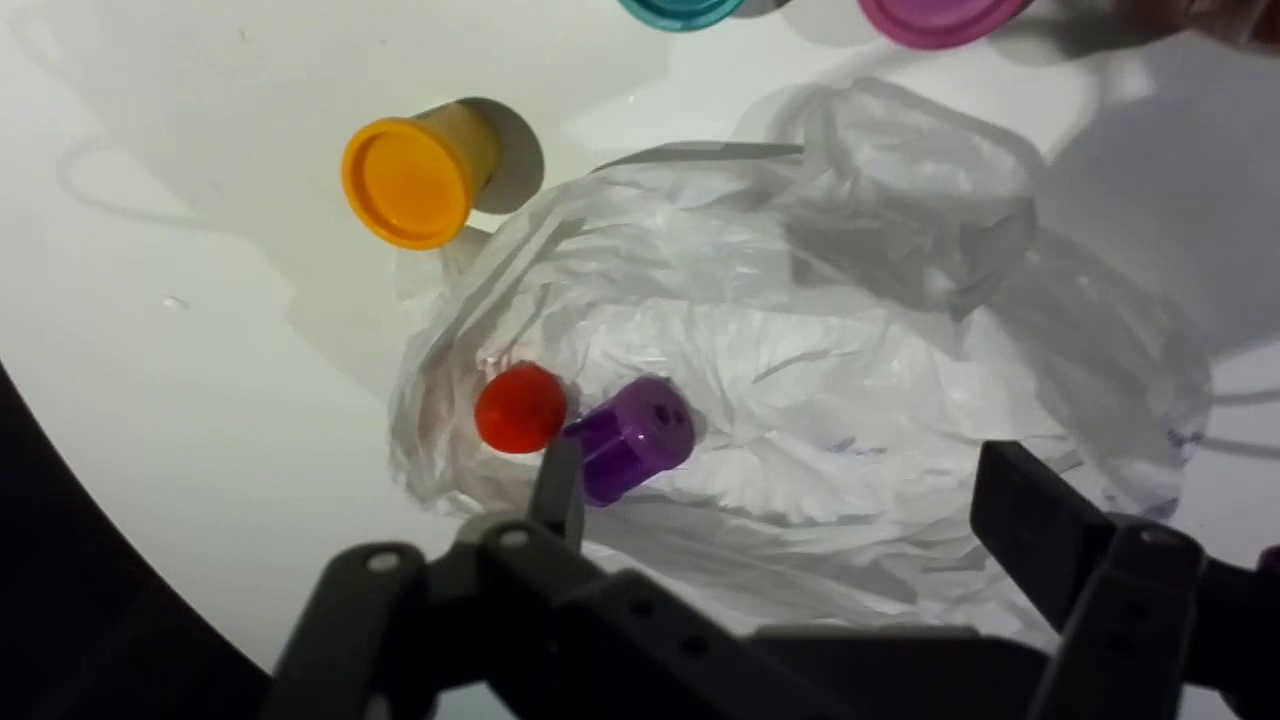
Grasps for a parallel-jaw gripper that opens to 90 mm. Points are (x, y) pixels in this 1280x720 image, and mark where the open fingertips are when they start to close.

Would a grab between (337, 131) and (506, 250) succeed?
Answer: No

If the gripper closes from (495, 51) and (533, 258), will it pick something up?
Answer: No

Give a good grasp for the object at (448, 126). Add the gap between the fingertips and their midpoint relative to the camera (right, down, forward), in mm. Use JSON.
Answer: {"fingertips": [[413, 47], [439, 258]], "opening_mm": 88, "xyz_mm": [-89, -83, 302]}

